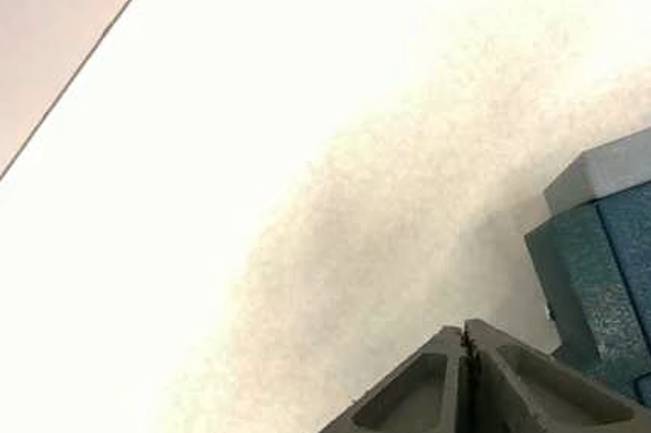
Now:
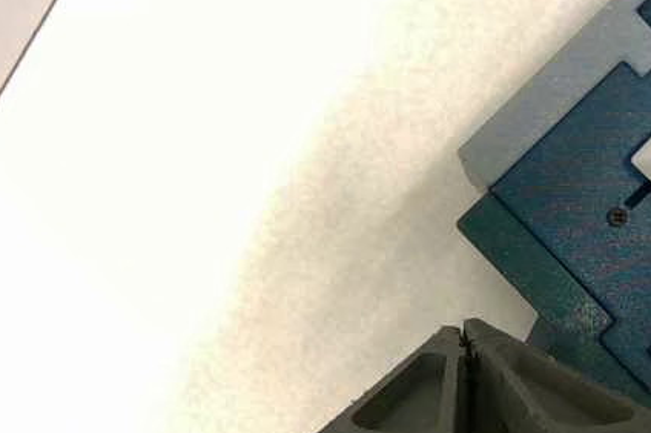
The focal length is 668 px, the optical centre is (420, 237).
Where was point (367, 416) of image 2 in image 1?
on the gripper
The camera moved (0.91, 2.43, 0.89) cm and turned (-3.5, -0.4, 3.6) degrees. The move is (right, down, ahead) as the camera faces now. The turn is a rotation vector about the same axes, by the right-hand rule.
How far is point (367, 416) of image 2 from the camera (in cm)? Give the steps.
Match in image 1: it moves with the camera, so can't triangulate
Depth by eye ≈ 9.4 cm
